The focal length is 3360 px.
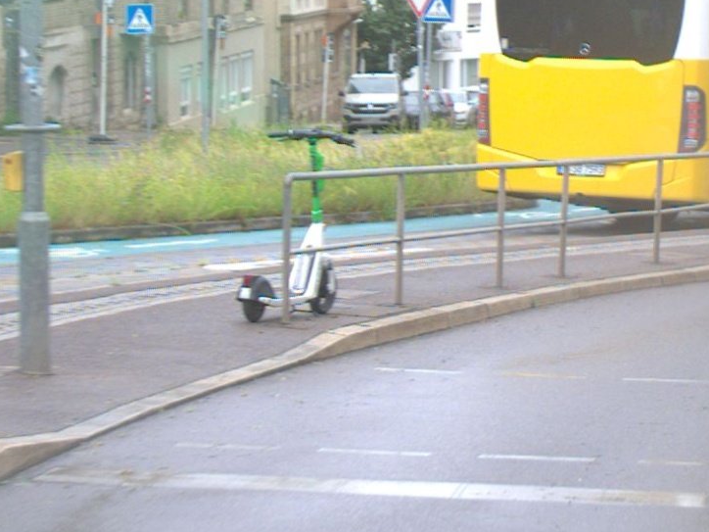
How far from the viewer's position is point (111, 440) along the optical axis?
14722mm

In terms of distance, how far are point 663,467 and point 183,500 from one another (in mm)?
2364

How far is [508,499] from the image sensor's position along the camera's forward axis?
1265 centimetres

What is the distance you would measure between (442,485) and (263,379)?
462cm

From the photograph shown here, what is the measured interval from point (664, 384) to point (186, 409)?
2968mm

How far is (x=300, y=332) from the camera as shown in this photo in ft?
64.9

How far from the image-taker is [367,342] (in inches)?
767

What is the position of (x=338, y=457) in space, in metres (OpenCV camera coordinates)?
(-0.07, 0.80, 14.18)

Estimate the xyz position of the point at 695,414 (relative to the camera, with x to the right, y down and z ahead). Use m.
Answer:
(1.64, 0.71, 16.17)

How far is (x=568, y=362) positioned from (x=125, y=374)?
3218 mm

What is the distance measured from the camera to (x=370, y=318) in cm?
2085

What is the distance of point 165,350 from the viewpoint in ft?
60.4

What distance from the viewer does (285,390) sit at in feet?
56.8

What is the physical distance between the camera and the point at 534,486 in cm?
1306

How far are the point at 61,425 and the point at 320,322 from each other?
5455 mm

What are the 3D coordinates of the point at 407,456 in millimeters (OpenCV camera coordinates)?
(224, 796, 14171)

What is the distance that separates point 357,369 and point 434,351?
167 cm

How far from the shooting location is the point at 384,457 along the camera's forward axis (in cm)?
1424
